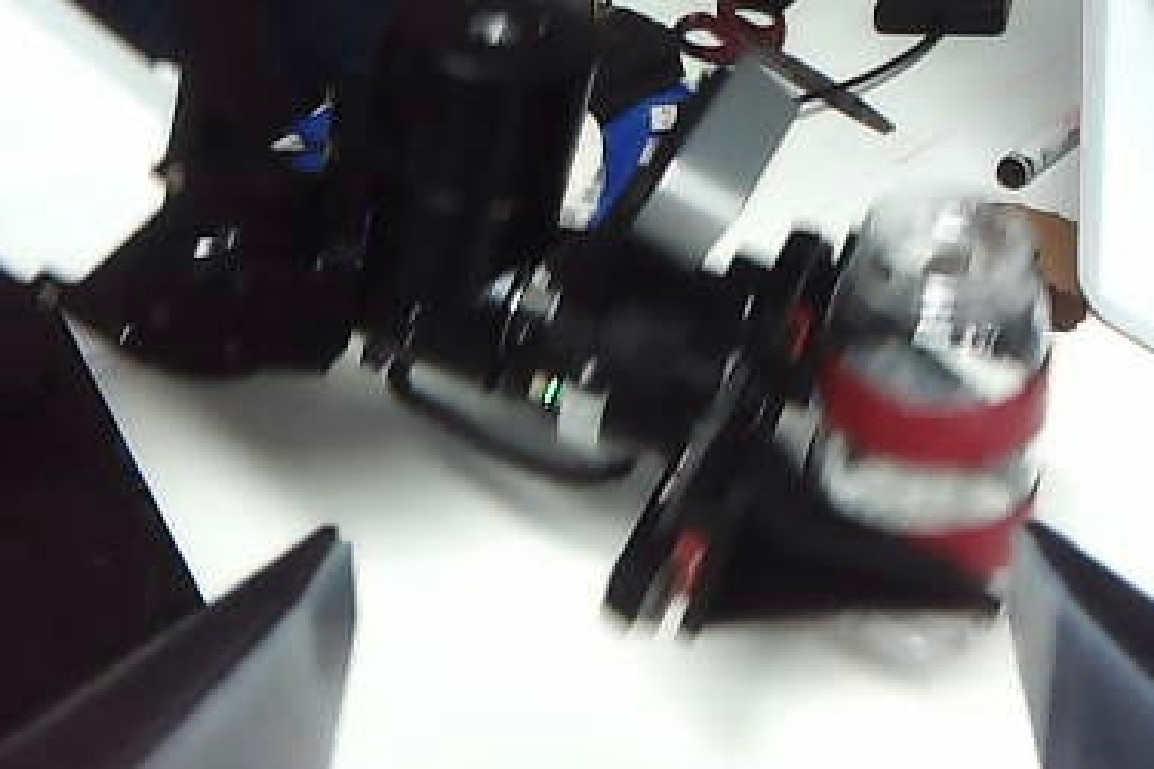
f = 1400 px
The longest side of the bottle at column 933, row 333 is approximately 9.7 centimetres.
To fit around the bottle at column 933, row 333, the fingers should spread 5.9 centimetres.
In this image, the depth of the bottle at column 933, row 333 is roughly 36.6 centimetres.
